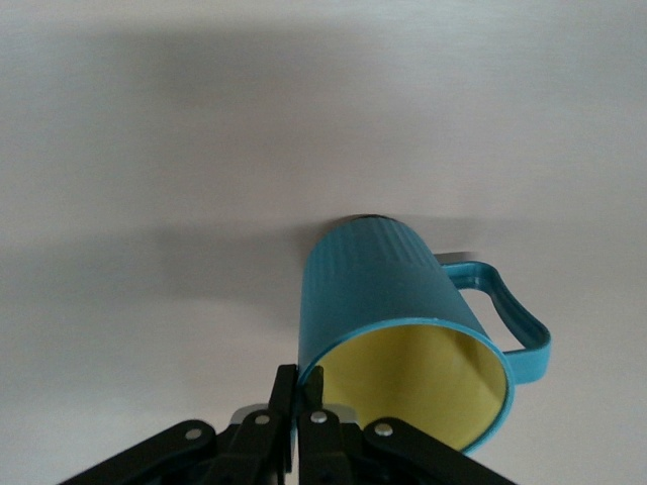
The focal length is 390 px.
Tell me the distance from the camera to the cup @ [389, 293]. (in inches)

5.6 inches.

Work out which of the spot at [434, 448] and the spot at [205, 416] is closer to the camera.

The spot at [434, 448].

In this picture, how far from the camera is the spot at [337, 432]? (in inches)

4.3 inches.

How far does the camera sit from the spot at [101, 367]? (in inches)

10.5 inches.

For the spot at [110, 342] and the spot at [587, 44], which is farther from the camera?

The spot at [110, 342].

